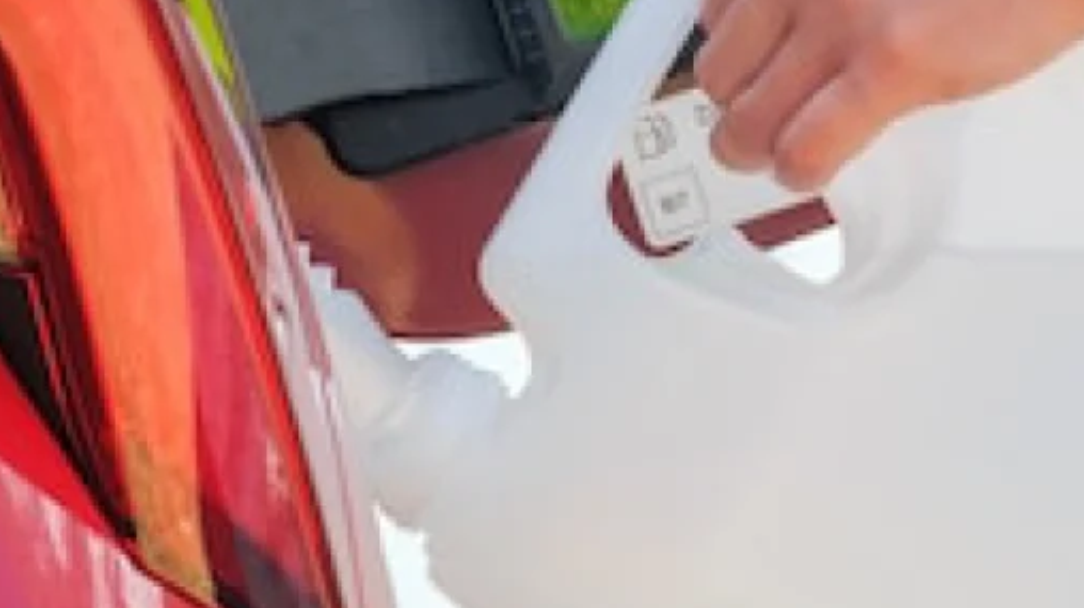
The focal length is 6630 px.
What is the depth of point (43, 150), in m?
1.117
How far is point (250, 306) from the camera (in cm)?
114.2
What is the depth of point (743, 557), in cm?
153.7
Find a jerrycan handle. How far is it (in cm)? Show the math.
Pixel: (724, 259)
Opposite edges: (525, 178), (959, 158)
Size in pixels = sqrt((959 - 525)^2 + (178 - 158)^2) = 434 px
Actual size ≈ 10.0 cm
Distance from the camera = focal length * actual size / size in pixels = 6630 * 10.0 / 434 = 152.8 cm
